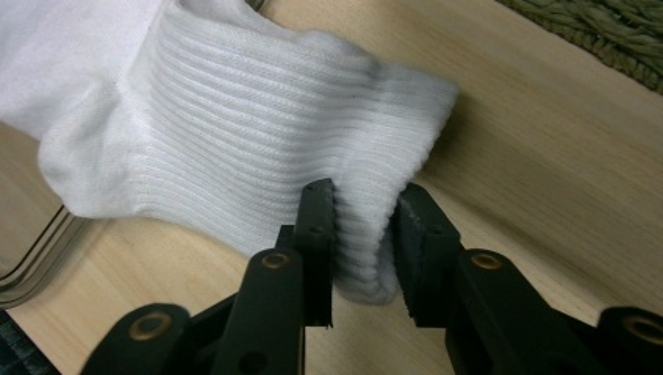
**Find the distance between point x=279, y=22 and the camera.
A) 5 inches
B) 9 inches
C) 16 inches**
A)

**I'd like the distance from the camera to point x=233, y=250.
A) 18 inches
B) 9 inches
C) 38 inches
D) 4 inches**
D)

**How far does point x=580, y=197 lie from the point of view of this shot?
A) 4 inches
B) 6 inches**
A)

